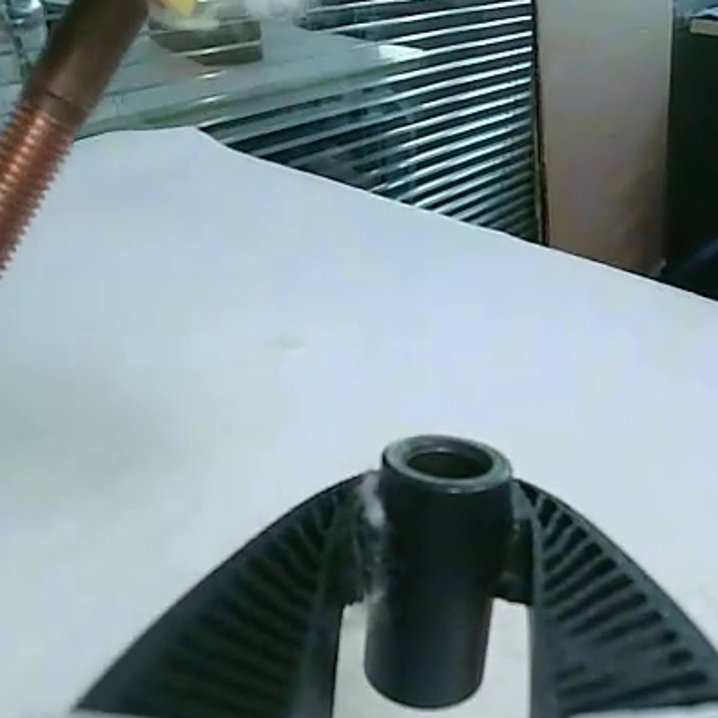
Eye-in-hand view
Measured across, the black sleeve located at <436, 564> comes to 2.0 centimeters.
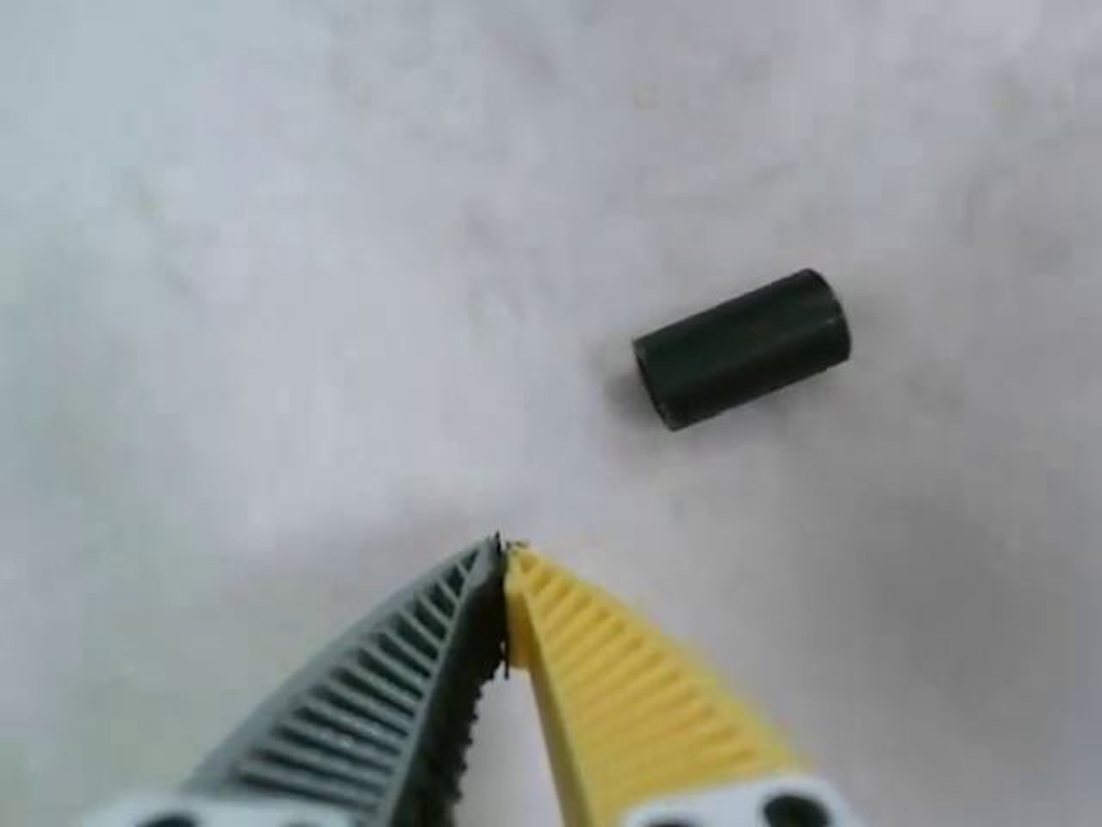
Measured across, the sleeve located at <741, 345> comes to 1.8 centimeters.
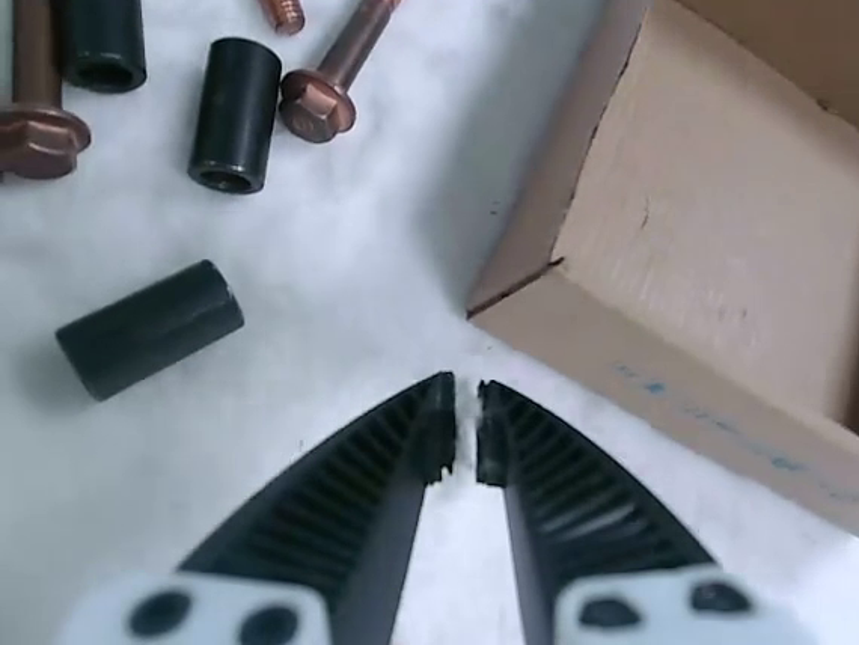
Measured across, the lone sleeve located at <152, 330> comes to 1.7 centimeters.
